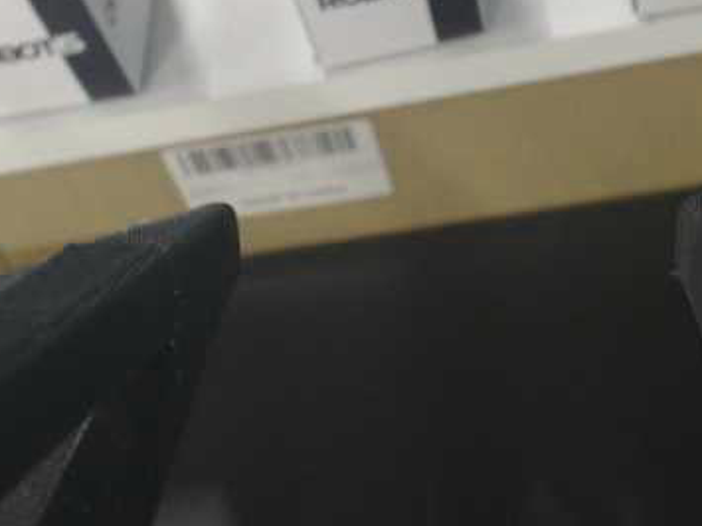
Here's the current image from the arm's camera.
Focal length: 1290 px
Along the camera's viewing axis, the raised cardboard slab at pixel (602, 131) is 16.4 inches out.
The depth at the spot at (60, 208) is 17.7 inches.
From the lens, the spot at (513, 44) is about 13.8 inches away.
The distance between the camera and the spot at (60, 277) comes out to 4.7 inches.
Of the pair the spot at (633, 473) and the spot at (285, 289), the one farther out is the spot at (285, 289).
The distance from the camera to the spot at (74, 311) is 4.4 inches.
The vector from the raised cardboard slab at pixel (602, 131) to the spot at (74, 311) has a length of 12.9 inches.
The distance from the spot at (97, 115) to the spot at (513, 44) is 4.8 inches.
